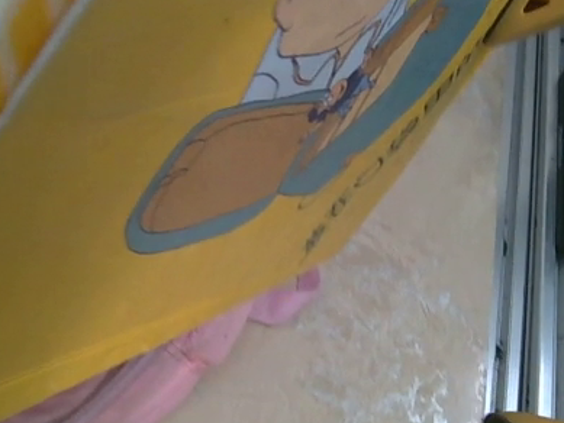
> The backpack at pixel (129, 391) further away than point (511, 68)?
No.
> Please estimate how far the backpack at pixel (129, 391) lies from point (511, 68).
44.9 centimeters.
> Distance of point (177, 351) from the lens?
34.4 centimeters.
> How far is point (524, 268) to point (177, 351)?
26.3 centimeters.
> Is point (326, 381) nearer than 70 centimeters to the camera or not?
Yes.
